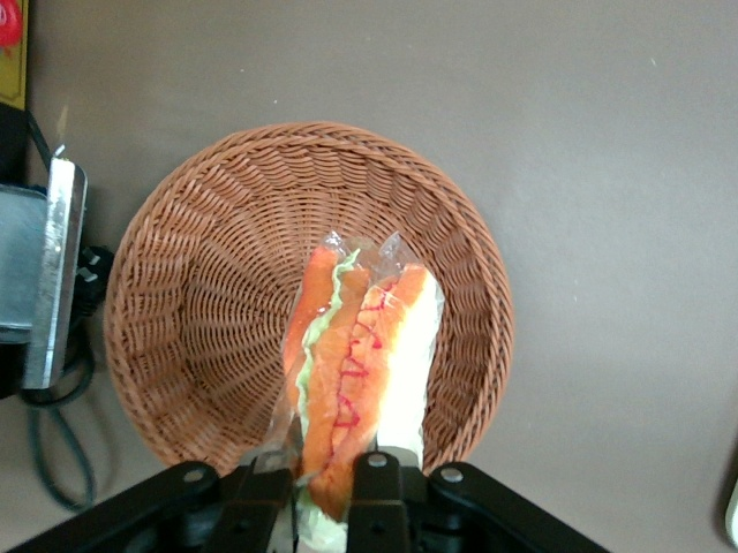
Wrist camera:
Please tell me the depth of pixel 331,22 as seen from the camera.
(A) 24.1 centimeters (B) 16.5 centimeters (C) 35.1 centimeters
(C) 35.1 centimeters
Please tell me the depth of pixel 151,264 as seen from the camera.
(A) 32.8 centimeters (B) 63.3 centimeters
(A) 32.8 centimeters
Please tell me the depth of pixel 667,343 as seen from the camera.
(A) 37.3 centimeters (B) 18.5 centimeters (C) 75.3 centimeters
(A) 37.3 centimeters
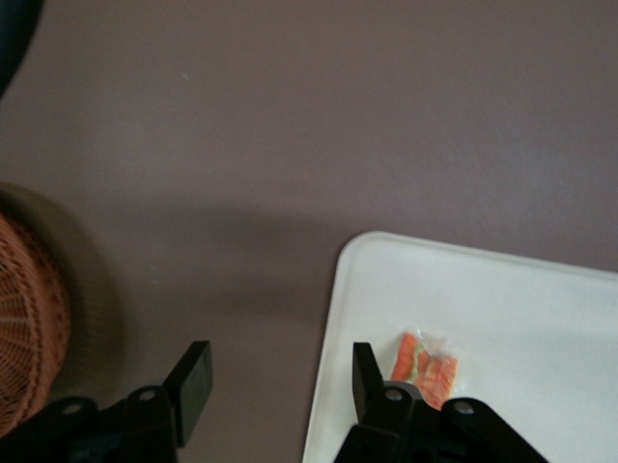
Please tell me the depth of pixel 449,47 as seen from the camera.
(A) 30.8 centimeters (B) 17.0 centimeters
(A) 30.8 centimeters
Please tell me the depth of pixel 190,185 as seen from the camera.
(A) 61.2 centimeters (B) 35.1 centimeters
(B) 35.1 centimeters
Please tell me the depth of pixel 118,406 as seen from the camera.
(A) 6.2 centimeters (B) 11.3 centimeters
(B) 11.3 centimeters
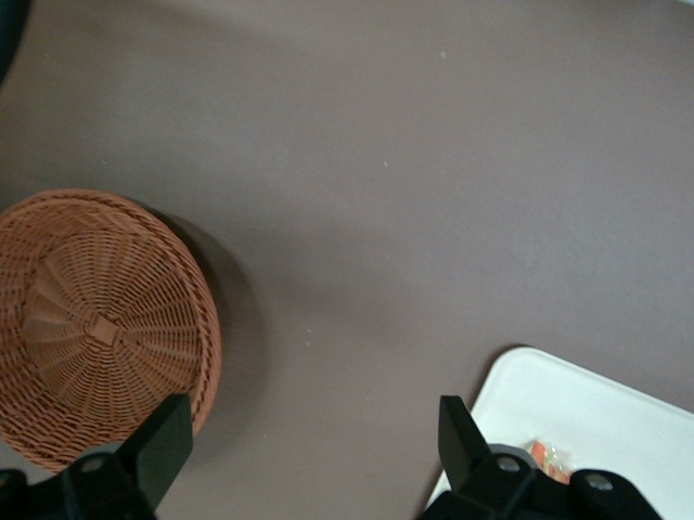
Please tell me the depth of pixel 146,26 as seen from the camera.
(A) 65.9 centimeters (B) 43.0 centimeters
(B) 43.0 centimeters
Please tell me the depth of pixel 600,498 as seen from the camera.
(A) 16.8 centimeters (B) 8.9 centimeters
(B) 8.9 centimeters
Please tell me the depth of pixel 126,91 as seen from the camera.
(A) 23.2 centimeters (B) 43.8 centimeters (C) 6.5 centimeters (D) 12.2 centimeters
(B) 43.8 centimeters
